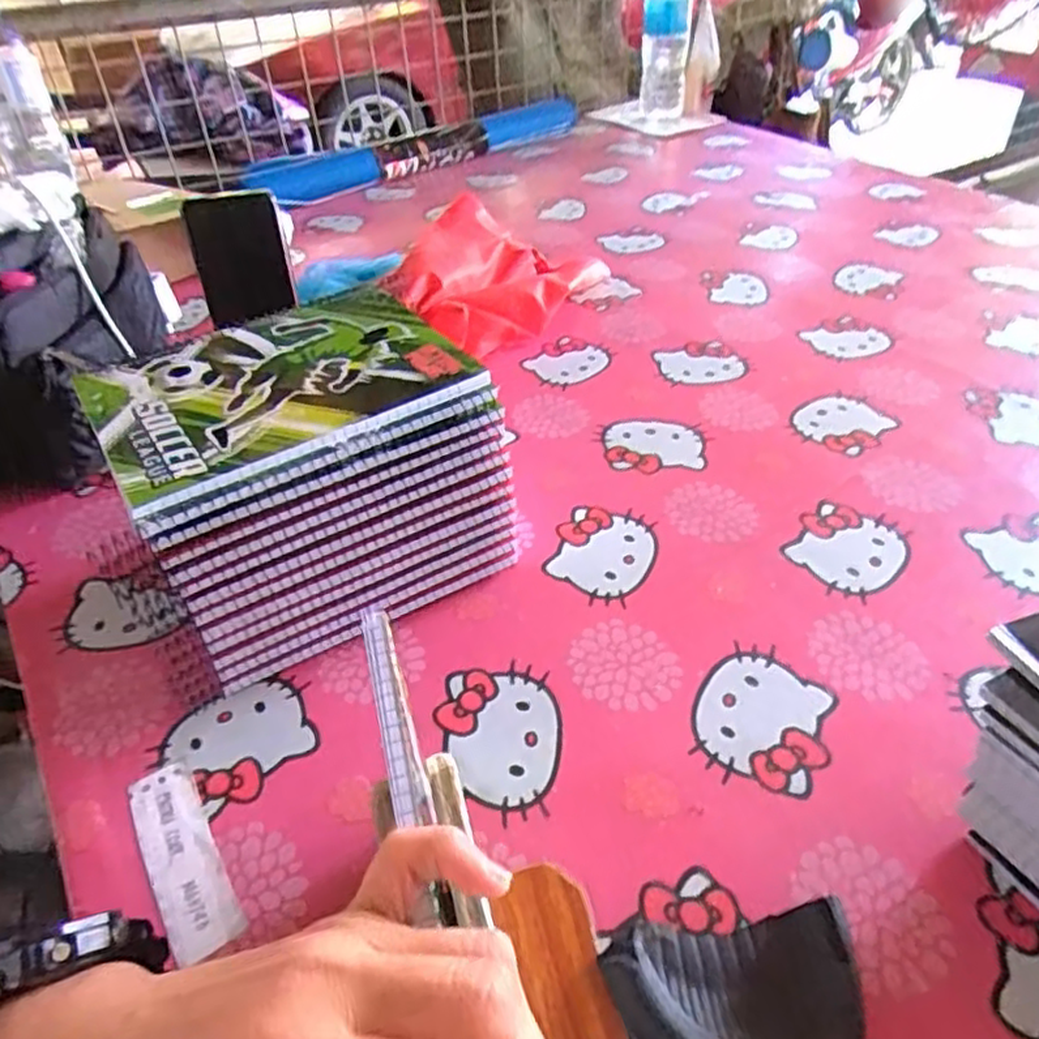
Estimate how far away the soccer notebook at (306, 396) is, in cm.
43.3
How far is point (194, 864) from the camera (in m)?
0.380
